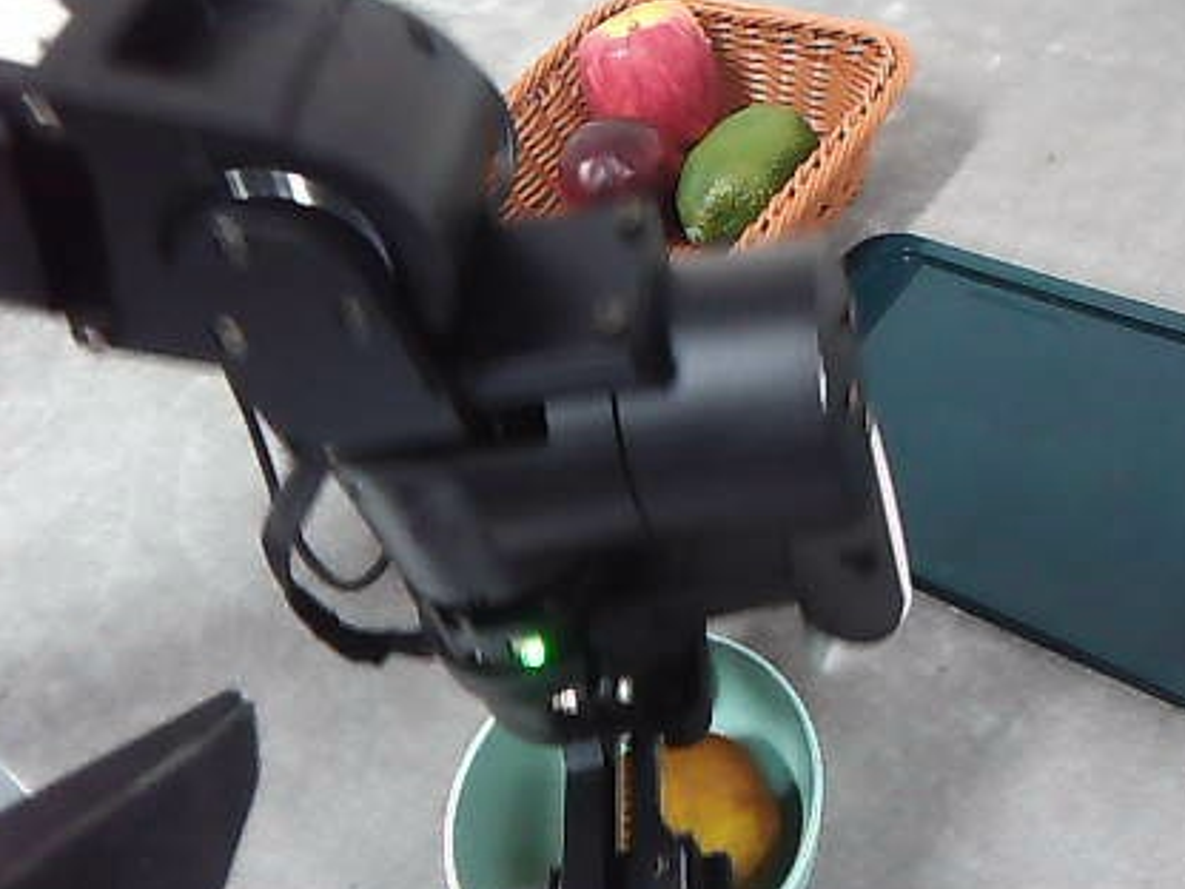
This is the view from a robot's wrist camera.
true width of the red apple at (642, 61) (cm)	6.6
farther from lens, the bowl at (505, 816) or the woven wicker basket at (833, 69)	woven wicker basket
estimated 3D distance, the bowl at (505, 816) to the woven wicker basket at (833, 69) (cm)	38.2
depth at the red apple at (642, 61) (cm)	61.8
